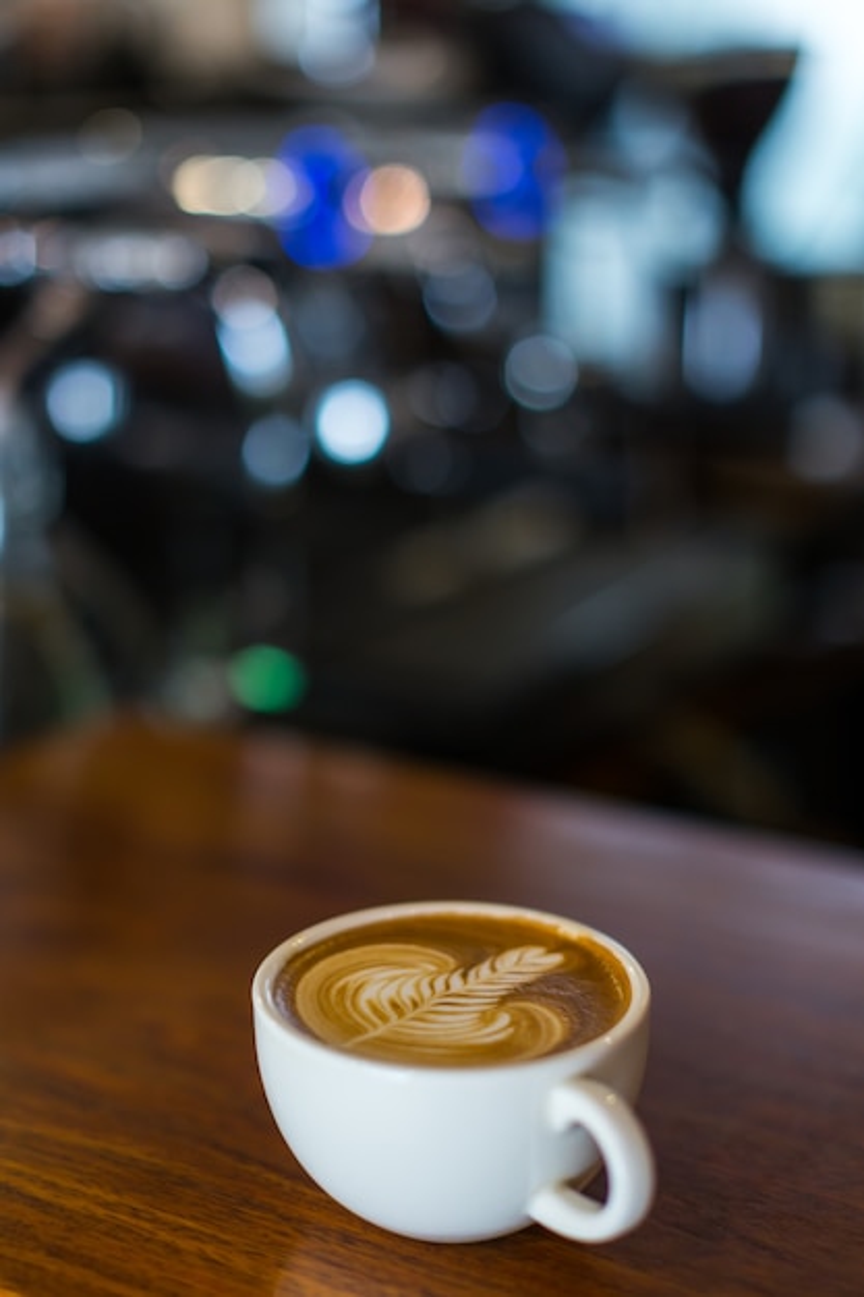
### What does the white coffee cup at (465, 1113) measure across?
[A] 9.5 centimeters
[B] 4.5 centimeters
[A]

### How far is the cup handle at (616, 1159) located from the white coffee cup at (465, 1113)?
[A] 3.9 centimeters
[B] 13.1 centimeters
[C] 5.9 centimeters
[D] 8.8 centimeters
[A]

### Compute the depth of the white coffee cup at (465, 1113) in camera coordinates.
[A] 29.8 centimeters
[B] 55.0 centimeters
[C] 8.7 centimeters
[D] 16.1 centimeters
[B]

